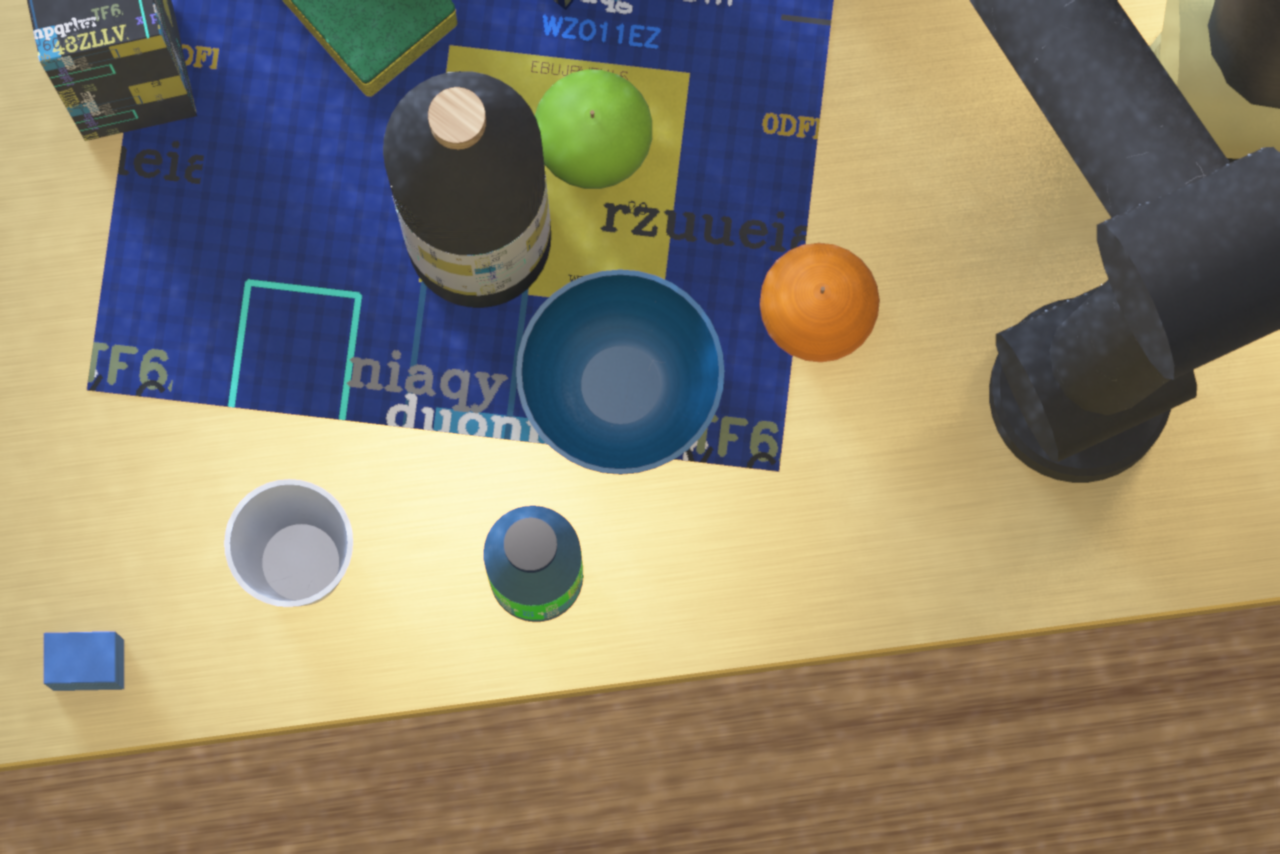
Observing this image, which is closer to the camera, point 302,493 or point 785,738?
point 302,493

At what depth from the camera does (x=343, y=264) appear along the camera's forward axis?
99.14 inches

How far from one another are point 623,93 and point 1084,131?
0.501 metres

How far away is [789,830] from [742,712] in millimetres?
96

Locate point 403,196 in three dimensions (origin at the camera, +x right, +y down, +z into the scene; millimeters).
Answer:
(-130, -126, 2284)

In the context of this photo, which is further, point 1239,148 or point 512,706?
point 512,706

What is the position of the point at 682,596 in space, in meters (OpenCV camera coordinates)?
(0.025, 0.101, 2.487)

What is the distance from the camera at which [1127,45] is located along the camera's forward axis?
205.0 cm

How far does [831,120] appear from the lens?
99.78 inches

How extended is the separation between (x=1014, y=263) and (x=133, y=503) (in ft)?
1.806

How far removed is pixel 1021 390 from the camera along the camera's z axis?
2.410 m

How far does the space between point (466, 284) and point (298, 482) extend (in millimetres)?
154

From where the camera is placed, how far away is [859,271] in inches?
96.87

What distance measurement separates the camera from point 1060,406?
7.763 ft

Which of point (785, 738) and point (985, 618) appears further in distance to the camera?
point (785, 738)

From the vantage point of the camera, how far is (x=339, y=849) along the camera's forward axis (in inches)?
123.91

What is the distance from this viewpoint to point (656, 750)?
10.366ft
